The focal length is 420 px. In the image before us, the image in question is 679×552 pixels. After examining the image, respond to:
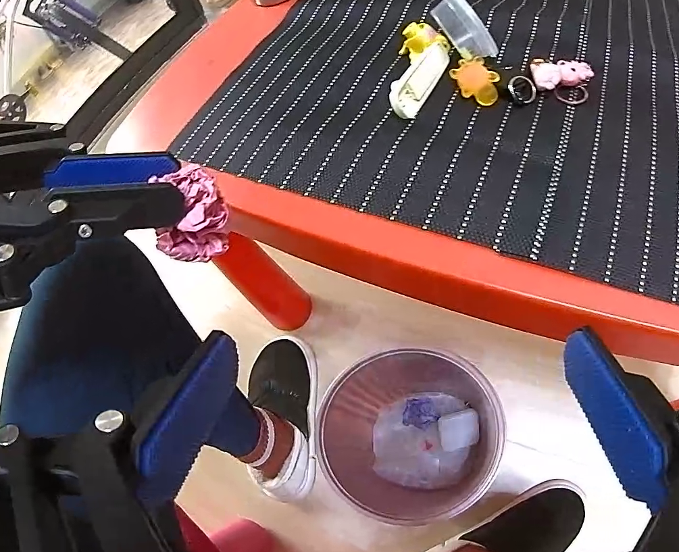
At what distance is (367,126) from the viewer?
0.894 ft

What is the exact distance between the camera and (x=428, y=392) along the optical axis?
60.2 centimetres

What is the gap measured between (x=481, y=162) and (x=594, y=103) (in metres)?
0.101

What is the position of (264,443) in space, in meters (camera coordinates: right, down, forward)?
(-0.106, 0.227, 0.526)

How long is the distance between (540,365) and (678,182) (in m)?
0.483

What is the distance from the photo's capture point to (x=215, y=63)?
1.247 feet

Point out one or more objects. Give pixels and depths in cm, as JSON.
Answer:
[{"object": "round translucent trash bin", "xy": [469, 499], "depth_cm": 37.5}, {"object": "round translucent purple bin", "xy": [410, 435], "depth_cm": 58.5}]

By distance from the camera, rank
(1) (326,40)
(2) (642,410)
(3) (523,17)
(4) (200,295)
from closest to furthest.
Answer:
(2) (642,410) < (3) (523,17) < (1) (326,40) < (4) (200,295)

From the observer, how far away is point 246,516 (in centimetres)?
63.5

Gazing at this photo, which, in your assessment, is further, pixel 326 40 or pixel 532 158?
pixel 326 40

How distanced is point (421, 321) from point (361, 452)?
0.251m

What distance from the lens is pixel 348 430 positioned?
537mm

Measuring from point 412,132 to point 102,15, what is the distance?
2.998 m

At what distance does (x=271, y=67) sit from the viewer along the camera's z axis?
1.129ft

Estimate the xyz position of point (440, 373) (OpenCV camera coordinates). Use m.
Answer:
(0.130, 0.132, 0.534)

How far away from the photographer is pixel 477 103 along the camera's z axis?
25.6 cm

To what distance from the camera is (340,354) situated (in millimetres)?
719

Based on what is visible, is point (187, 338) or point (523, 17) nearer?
point (523, 17)
